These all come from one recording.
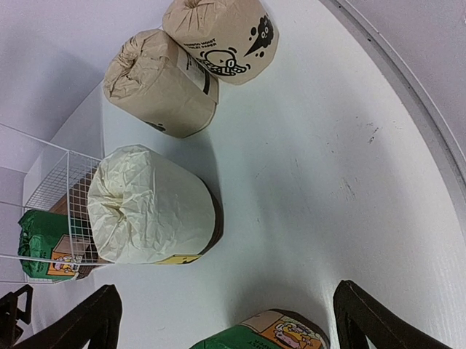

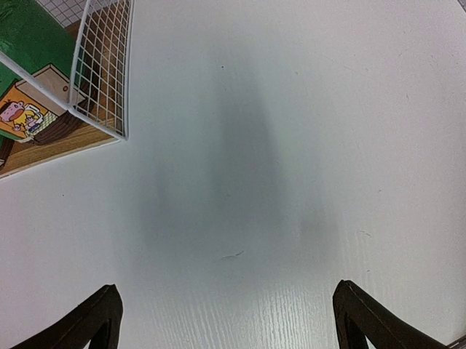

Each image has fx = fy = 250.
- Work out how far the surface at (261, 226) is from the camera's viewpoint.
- 18.8 centimeters
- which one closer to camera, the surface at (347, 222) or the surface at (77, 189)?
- the surface at (347, 222)
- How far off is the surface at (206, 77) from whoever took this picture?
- 21.5 centimeters
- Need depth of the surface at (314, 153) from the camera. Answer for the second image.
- 19.0 centimeters
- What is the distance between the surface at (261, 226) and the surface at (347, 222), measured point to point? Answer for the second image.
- 6.9 centimeters
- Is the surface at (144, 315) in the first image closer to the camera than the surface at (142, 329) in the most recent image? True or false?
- false
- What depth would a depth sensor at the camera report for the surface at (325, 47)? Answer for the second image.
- 20.4 centimeters
